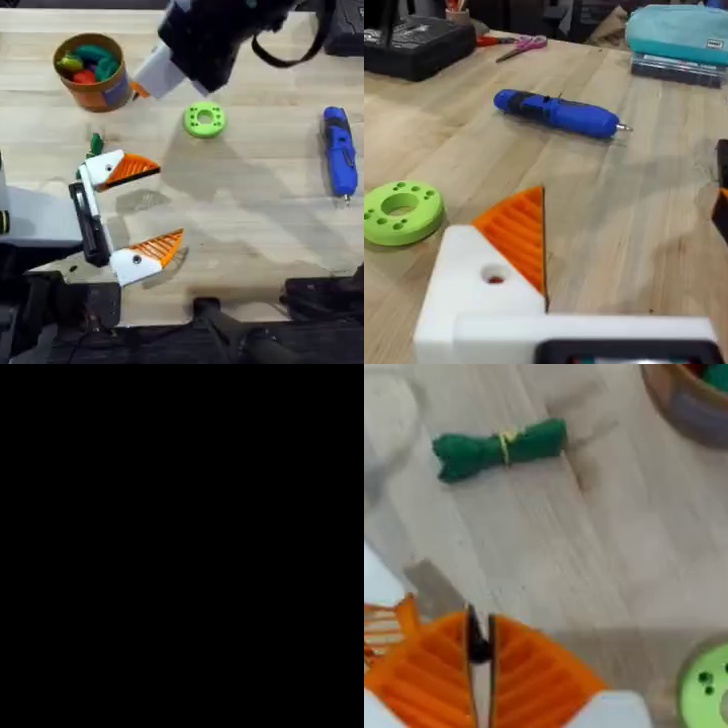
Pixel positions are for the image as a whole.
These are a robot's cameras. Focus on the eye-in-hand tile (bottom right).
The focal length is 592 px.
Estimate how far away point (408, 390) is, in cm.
47.4
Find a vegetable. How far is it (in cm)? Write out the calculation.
Position in the image: (497, 445)
Edge pixels: (439, 460), (565, 442)
Apparent size = √((565 - 439)² + (460 - 442)²) = 127 px
Actual size ≈ 9.5 cm
Distance = focal length × actual size / apparent size = 592 × 9.5 / 127 = 44.3 cm
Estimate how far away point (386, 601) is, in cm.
28.9
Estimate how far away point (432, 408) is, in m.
0.47
